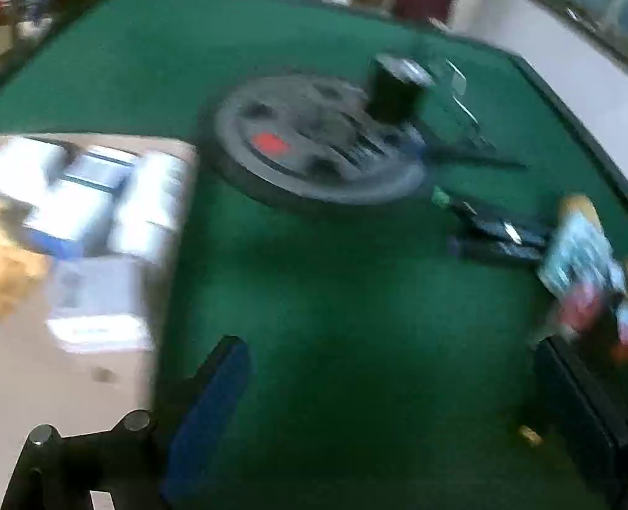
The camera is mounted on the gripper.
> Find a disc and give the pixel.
column 317, row 140
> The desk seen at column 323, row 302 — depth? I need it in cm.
21 centimeters
